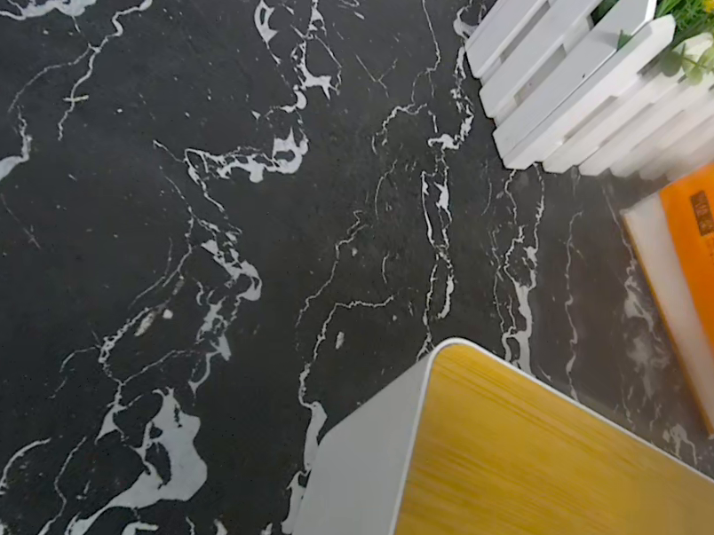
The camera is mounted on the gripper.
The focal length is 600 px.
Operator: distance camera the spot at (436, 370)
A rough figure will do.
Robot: About 0.17 meters.
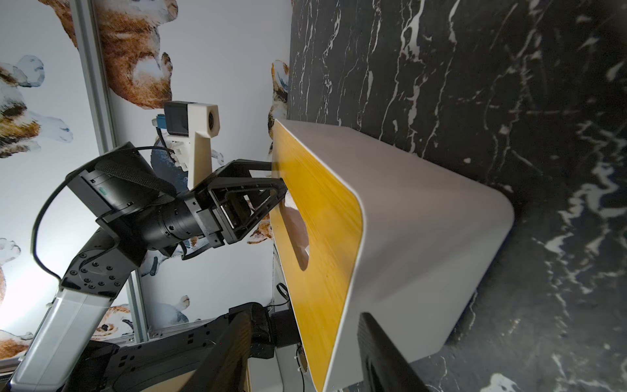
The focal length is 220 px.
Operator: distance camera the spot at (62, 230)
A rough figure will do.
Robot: About 0.54 meters.
